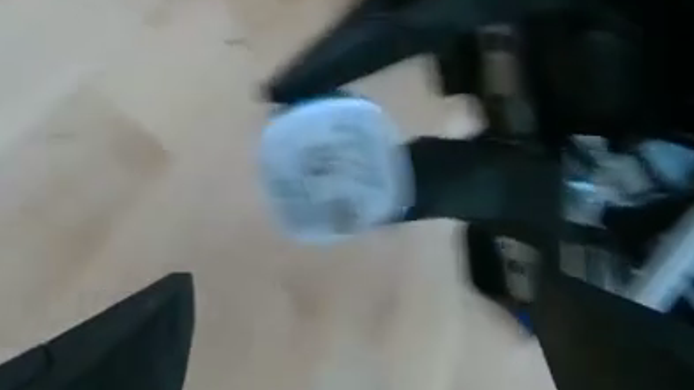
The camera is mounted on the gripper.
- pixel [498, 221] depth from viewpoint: 17.4 centimetres
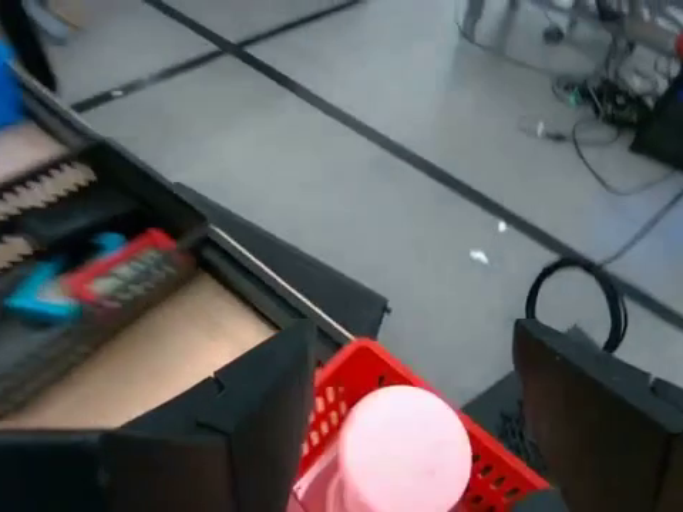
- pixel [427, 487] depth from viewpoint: 14.1 centimetres
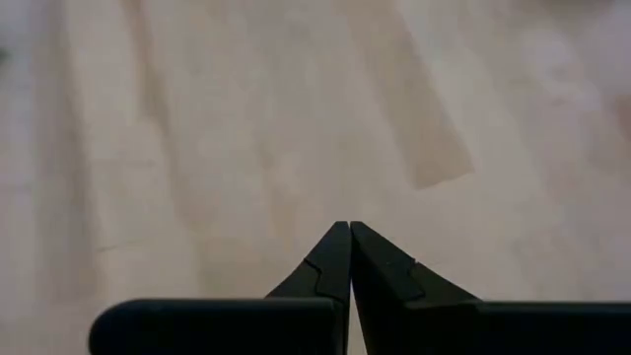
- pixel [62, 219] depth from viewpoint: 16.8 centimetres
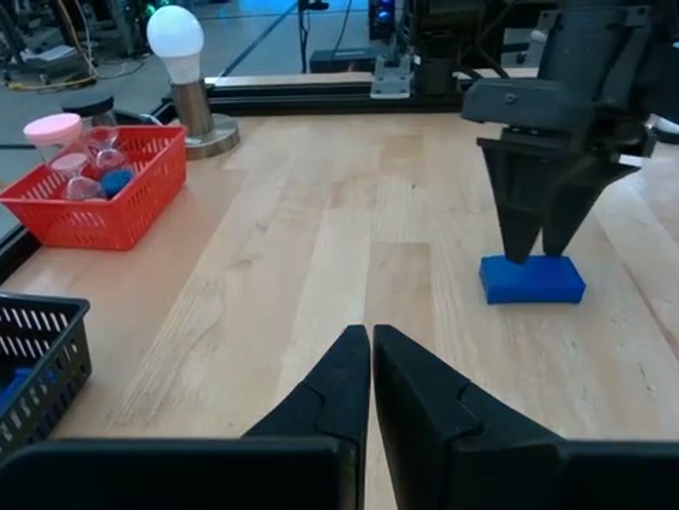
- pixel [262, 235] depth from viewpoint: 39.6 centimetres
